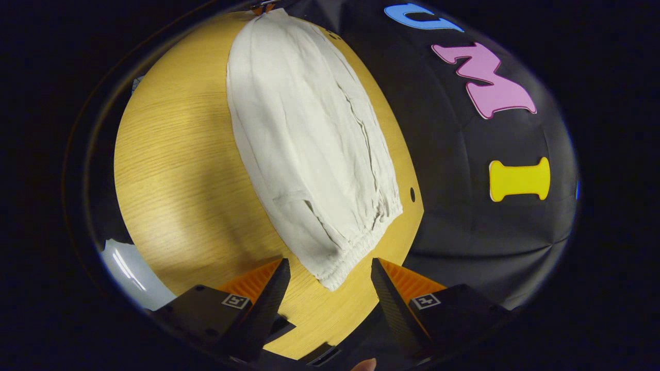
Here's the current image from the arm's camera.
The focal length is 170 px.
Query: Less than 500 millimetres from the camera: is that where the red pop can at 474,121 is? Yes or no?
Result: Not found.
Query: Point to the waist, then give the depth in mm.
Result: 356,247, 240 millimetres
